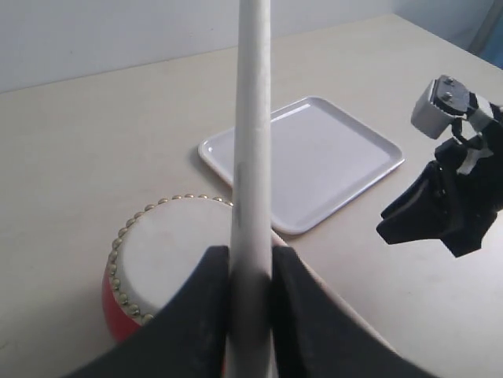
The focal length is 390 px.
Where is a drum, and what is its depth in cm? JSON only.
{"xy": [159, 247], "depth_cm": 28.7}
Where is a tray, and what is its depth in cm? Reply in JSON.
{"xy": [328, 157], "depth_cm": 55.5}
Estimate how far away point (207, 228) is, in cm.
30.5
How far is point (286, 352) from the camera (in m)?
0.085
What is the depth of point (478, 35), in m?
1.371
